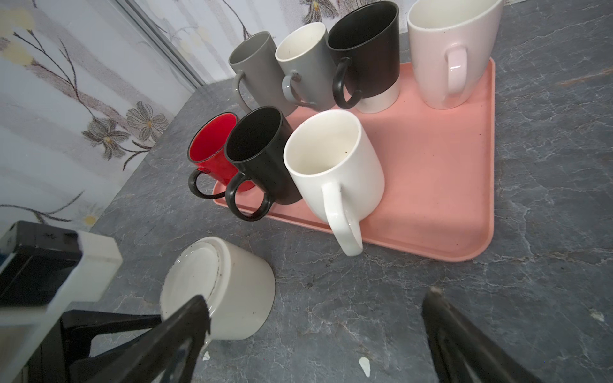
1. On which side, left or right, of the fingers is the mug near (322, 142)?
right
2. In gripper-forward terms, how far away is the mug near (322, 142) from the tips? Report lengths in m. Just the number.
0.177
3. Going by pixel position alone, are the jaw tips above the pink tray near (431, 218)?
no
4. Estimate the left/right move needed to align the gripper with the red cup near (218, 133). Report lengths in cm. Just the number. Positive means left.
15.1
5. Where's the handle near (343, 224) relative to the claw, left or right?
right
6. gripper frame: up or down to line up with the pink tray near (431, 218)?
down
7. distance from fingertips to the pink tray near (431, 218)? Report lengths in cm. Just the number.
17.0
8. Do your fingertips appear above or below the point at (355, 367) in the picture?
above
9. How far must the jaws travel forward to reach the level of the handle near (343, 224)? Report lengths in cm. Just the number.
8.2
